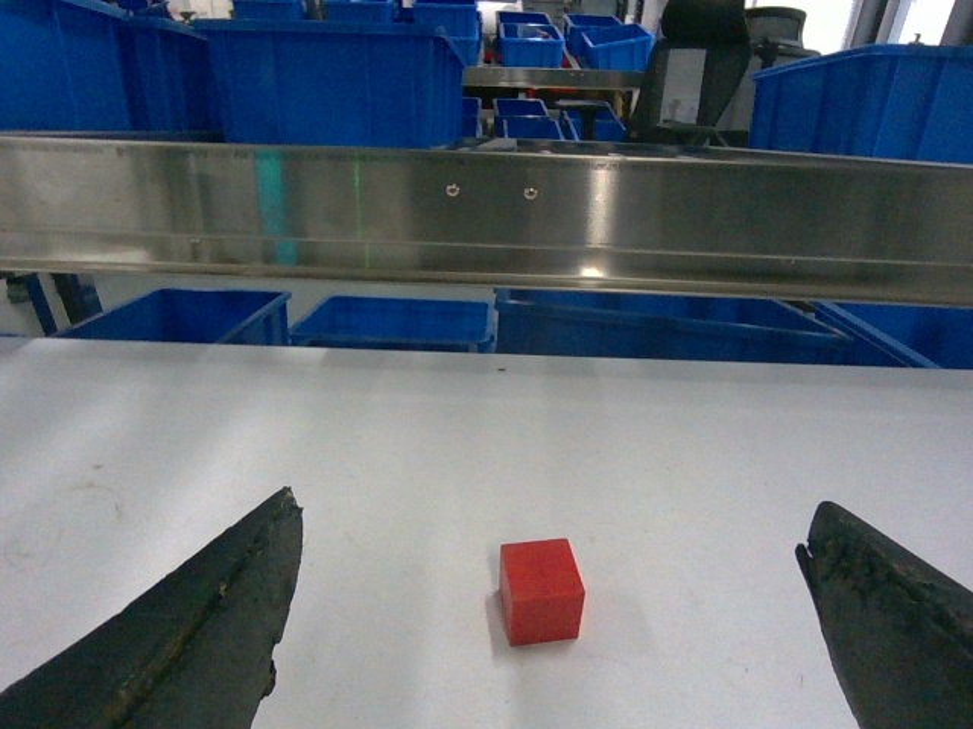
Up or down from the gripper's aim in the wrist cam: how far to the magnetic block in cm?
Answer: Roughly 15.9 centimeters down.
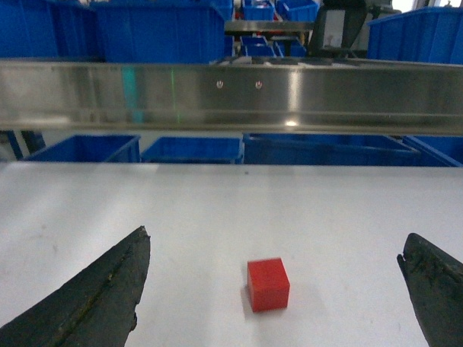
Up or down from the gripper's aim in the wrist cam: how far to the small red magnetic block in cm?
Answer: Roughly 16.4 centimeters down.
